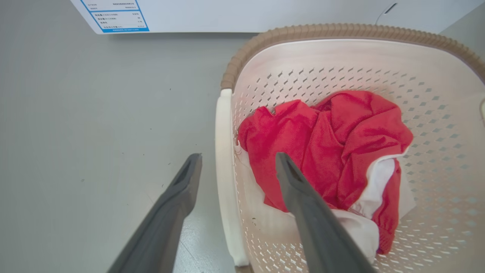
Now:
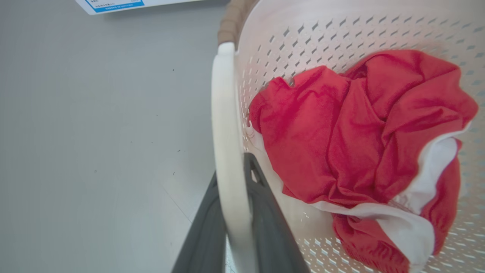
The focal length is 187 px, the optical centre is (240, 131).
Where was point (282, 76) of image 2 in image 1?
[266, 106]
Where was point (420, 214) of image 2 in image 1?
[371, 218]
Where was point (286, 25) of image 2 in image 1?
[269, 72]
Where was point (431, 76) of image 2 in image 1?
[377, 111]
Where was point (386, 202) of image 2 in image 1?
[346, 209]
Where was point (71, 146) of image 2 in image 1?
[74, 156]
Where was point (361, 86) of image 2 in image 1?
[326, 117]
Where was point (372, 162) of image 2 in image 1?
[335, 177]
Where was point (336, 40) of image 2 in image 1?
[307, 82]
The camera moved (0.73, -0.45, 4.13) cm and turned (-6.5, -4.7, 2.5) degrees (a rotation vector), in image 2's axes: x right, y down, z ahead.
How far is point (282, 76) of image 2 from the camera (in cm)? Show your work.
In image 1: (266, 106)
Lens distortion: small
Corrected for the turn = (266, 106) rotated by (6.5, 4.7, -2.5) degrees = (281, 82)
Parallax in y = 82 − 76 = 6 px, too small to triangulate
Depth ≈ 21.5 cm
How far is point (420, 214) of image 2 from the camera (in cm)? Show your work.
In image 1: (371, 218)
Lens distortion: too large to triangulate
Depth ≈ 14.8 cm
